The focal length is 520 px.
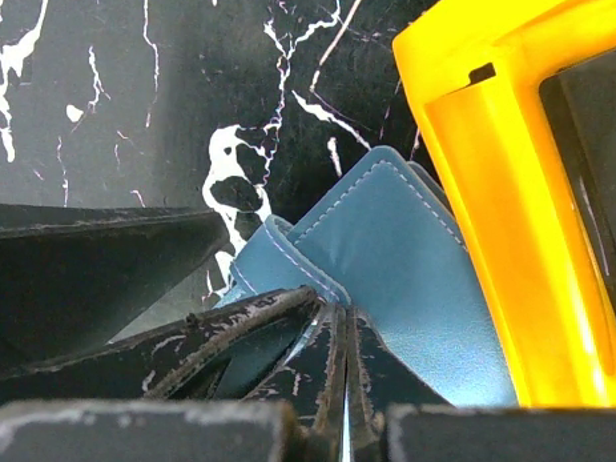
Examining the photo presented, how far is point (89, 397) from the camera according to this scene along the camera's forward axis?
84mm

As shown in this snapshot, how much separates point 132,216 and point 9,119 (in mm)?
84

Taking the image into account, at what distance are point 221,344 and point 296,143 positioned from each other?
0.071 m

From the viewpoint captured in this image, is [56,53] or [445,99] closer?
[445,99]

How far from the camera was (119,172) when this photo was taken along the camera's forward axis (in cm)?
18.2

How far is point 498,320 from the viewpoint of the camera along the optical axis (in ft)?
0.384

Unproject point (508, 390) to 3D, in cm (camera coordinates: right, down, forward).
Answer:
(5.4, 4.3, 13.5)

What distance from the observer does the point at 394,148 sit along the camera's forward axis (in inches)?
5.77

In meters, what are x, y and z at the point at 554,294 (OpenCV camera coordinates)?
(0.050, 0.013, 0.101)

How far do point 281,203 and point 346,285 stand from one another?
0.115ft

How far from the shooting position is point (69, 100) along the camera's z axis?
180 mm

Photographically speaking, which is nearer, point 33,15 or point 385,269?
point 385,269

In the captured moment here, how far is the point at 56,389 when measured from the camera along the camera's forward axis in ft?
0.271

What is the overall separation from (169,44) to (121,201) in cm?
5.6

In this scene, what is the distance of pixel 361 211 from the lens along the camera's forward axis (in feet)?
0.462

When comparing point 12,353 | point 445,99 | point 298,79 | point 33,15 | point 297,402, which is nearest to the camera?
point 297,402

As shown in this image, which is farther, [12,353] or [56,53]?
[56,53]

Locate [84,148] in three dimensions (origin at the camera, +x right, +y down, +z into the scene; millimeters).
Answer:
(-75, -28, 184)

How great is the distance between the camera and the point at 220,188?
17.0 cm

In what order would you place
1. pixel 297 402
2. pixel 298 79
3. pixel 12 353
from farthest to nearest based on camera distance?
pixel 298 79
pixel 12 353
pixel 297 402

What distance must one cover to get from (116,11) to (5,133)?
0.065 metres

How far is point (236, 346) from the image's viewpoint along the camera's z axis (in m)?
0.112
